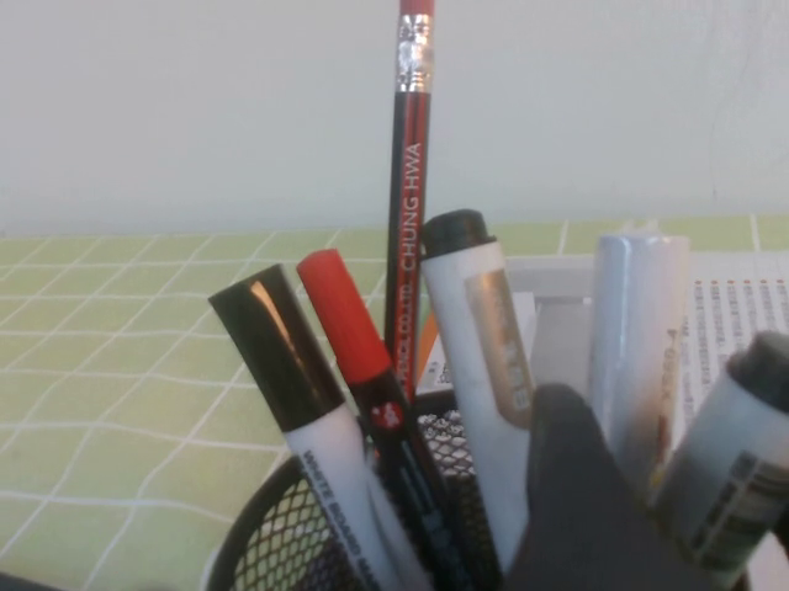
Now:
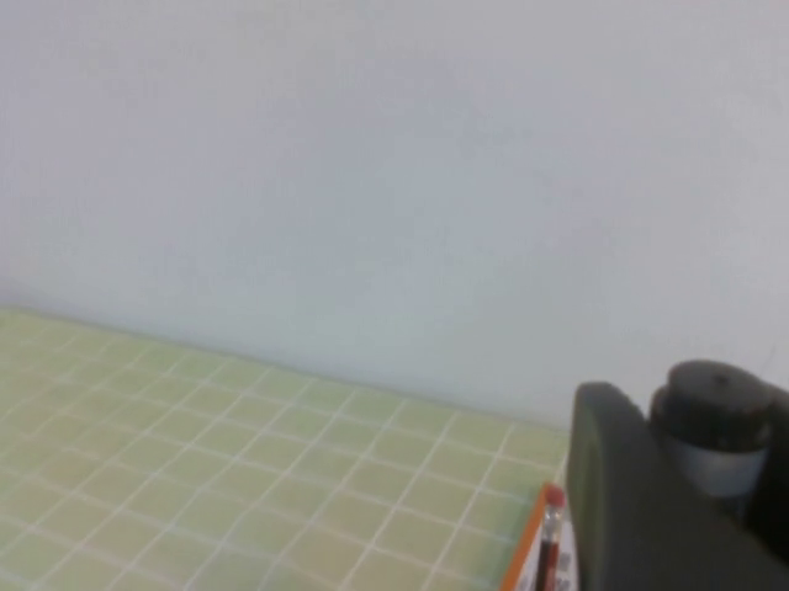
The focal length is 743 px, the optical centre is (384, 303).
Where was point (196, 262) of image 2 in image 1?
out of view
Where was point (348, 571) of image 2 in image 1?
[201, 412]
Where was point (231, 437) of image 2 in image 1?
[50, 309]
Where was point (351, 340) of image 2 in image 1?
[197, 173]
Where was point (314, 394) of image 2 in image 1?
[161, 248]
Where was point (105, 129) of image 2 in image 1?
out of view
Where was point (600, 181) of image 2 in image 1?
out of view
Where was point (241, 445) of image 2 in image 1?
[62, 313]
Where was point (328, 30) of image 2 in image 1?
out of view
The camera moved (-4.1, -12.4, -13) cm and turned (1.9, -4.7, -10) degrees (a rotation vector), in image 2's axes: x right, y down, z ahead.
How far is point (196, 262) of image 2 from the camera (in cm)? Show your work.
Match in image 1: out of view, so can't triangulate
Estimated depth ≈ 70.2 cm
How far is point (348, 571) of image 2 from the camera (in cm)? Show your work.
Match in image 1: (201, 412)
Lens distortion: small
Without the rotation = (201, 412) rotated by (-1.9, 4.7, 10) degrees = (246, 407)
Shift in y = 407 − 571 = -164 px
Pixels from centre = 407 − 303 = 104 px
Depth = (focal length × move down − pixels from centre × move ahead) ÷ shift = (743 × (-12.4) − 104 × (-13)) ÷ (-164) = (-9213.2 − (-1352)) ÷ (-164) = -7861.2 ÷ (-164) = 47.9 cm
